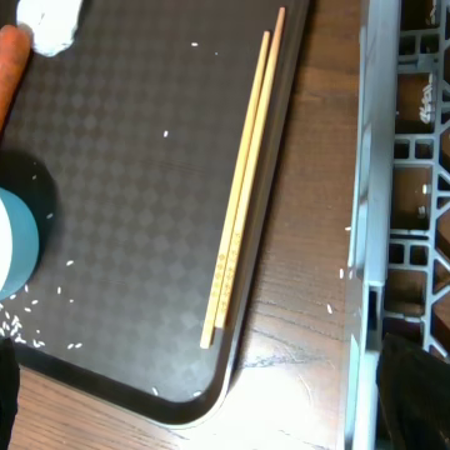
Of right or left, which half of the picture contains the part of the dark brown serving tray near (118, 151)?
Left.
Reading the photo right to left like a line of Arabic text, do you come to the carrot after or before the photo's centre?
After.
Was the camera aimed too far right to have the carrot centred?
Yes.
